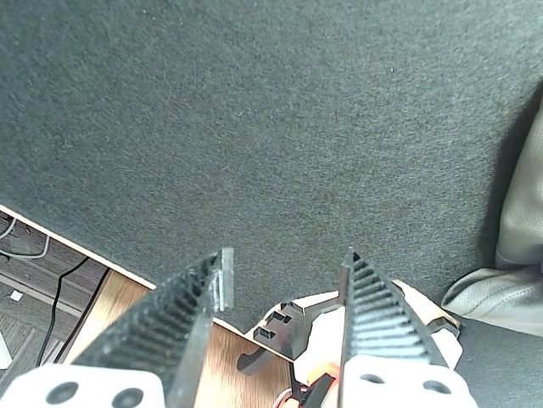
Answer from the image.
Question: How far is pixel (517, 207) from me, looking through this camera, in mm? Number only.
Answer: 191

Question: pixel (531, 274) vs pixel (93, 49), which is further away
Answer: pixel (531, 274)

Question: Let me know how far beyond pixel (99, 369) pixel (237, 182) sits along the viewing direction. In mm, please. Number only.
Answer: 115

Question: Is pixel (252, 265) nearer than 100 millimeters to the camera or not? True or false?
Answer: false

